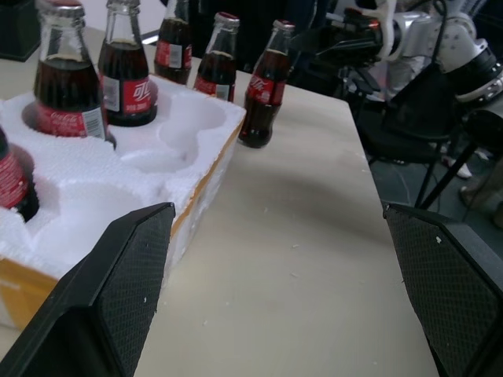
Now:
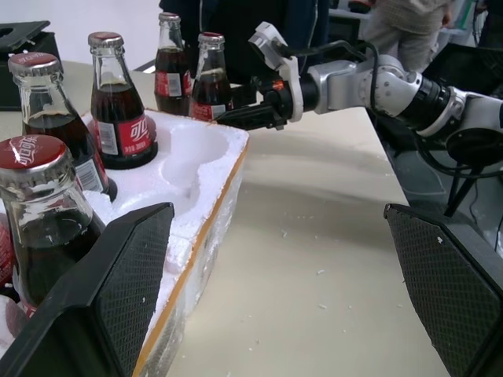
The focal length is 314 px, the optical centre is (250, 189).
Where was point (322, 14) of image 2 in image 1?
[320, 12]
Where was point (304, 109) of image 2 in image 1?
moved
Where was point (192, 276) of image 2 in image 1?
[184, 227]
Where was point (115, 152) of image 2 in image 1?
[117, 109]
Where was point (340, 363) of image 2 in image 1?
[306, 323]
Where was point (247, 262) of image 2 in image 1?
[230, 230]
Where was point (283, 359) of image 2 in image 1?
[256, 314]
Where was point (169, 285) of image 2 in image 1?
hidden
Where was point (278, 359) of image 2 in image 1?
[251, 314]
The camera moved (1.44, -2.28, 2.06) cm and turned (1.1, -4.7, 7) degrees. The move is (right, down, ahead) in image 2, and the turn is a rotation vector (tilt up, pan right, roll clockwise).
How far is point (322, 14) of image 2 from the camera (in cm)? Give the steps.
In image 1: (320, 12)
Lens distortion: small
With the camera's turn undone = (320, 12) rotated by (-1.1, 4.7, -7) degrees = (324, 8)
Shift in y = 8 - 14 = -6 px, too small to triangulate
Depth by eye ≈ 81.5 cm
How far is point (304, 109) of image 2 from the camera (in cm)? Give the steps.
In image 1: it moved, so can't triangulate
Depth by eye ≈ 39.1 cm
